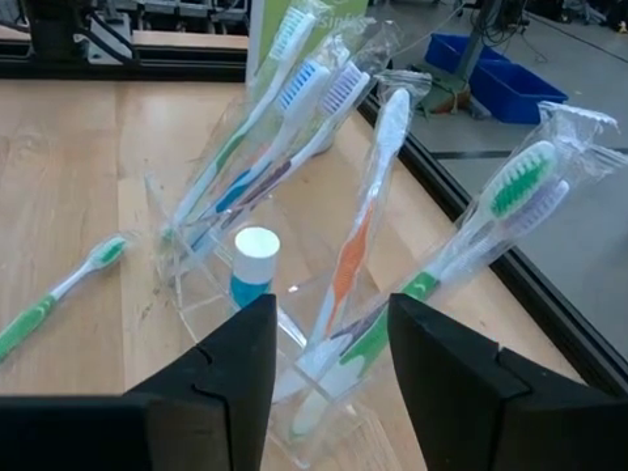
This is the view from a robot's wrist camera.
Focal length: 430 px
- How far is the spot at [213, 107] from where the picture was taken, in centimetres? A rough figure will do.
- 50 cm
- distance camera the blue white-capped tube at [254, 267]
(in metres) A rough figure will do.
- 0.21 m
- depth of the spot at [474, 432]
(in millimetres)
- 67 mm
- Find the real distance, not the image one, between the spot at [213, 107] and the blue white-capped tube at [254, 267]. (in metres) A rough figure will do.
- 0.35 m
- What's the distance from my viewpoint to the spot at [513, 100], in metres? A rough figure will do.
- 2.60 m
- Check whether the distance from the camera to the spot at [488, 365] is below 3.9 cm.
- nope
